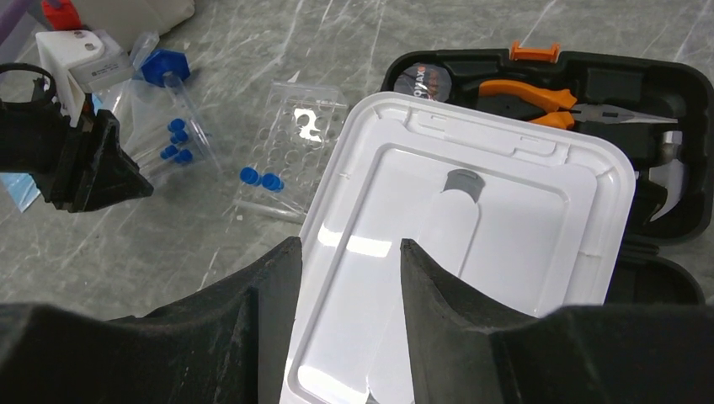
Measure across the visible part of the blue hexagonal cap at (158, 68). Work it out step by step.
Physical span ≈ 5.0 cm
Opposite edges: (143, 73), (186, 60)
Apparent span = √((186 − 143)² + (73 − 60)²) = 45 px
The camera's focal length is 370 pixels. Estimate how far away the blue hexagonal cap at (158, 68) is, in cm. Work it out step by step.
Distance from the camera = focal length × physical span ÷ apparent span = 370 × 5.0 ÷ 45 = 41.1 cm
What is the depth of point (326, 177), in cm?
31.2
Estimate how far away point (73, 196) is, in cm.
32.5
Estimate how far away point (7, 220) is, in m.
0.48
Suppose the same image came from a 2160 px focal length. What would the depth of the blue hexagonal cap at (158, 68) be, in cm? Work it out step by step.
Distance from the camera = focal length × physical span ÷ apparent span = 2160 × 5.0 ÷ 45 = 240.0 cm
